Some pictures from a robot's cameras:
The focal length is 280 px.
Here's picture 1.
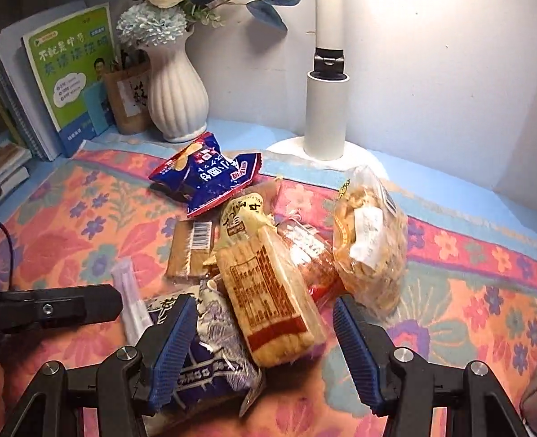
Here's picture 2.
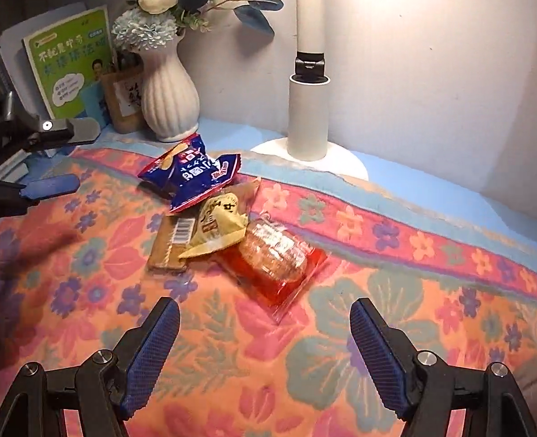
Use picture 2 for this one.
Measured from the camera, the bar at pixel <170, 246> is 238 mm away.
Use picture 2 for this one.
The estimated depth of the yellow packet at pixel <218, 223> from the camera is 215 mm.
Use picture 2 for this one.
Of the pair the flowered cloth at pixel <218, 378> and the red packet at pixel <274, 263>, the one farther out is the red packet.
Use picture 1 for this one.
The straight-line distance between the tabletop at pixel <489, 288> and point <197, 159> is 307 mm.
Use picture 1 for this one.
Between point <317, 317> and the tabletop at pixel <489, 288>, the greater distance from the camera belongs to the tabletop at pixel <489, 288>.
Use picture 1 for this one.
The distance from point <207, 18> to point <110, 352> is 366 mm.
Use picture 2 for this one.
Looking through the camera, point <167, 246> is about 238 mm away.
